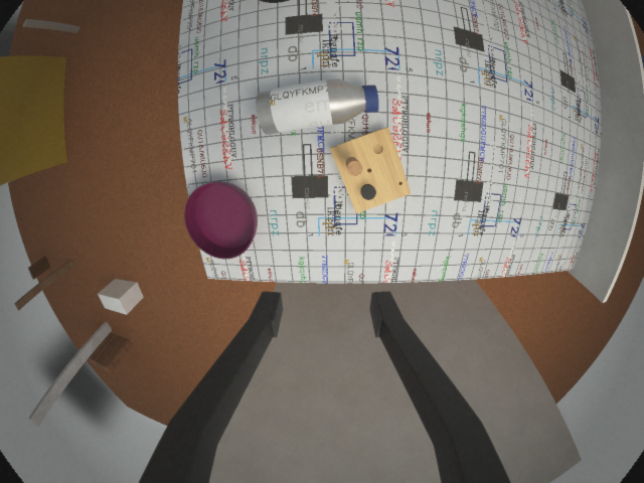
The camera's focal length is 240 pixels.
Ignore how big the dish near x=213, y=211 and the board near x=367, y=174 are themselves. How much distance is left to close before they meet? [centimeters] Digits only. 11.1
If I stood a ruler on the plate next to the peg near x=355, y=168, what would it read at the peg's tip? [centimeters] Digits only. 5.2
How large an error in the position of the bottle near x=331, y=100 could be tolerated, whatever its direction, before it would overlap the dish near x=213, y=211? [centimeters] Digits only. 7.5
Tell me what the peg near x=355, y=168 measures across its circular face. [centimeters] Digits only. 1.4
